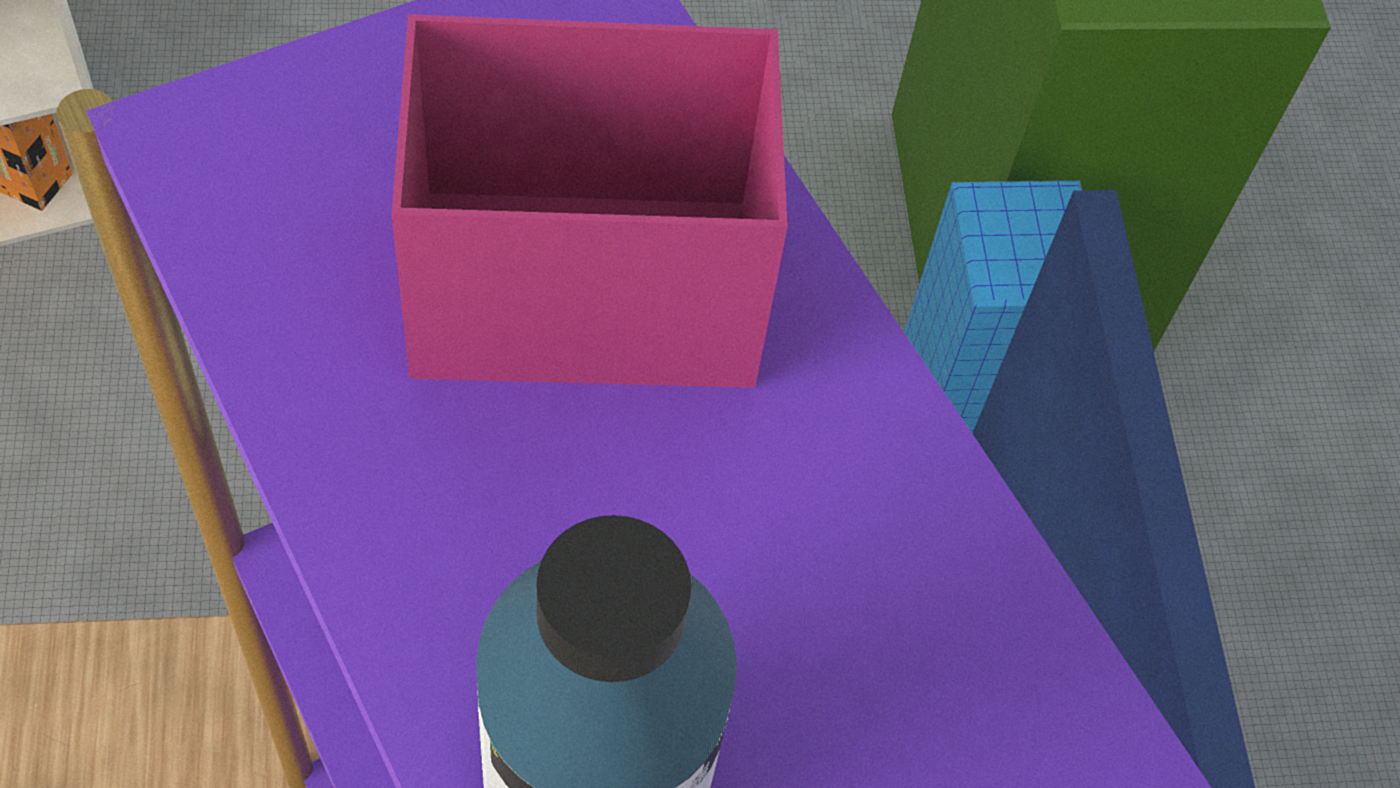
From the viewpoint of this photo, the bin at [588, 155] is 54.4 cm away.
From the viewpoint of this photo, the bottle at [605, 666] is 35.8 cm away.
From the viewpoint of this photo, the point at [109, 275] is 210.4 cm away.
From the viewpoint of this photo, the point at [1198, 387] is 214.1 cm away.
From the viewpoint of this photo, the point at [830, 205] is 223.2 cm away.
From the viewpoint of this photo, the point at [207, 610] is 191.0 cm away.
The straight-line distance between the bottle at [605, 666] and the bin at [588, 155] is 22.3 cm.
